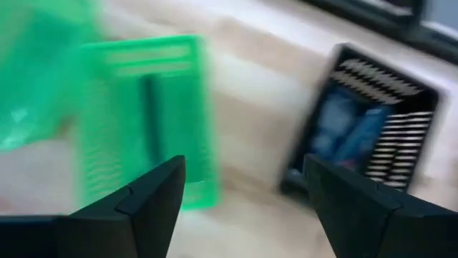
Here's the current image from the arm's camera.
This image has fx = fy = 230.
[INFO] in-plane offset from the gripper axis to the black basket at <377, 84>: right: 14.2 centimeters, up: 1.3 centimeters
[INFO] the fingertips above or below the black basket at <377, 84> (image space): below
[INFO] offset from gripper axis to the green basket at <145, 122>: left: 10.0 centimeters, down: 2.8 centimeters
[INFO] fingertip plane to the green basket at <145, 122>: 14.2 centimeters
